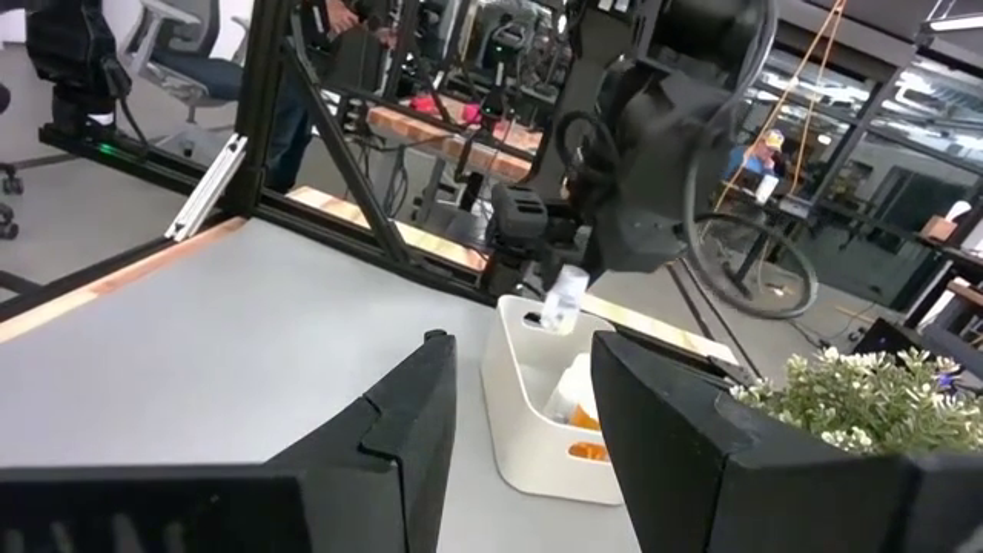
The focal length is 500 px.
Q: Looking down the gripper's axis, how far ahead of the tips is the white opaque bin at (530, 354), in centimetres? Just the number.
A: 38.6
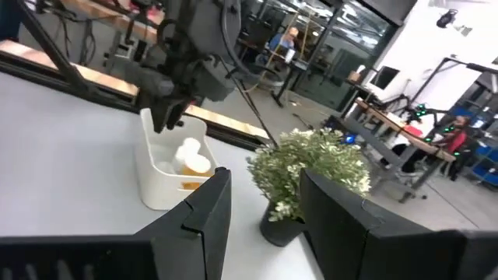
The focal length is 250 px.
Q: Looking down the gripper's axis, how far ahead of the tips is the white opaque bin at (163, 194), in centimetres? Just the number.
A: 22.8
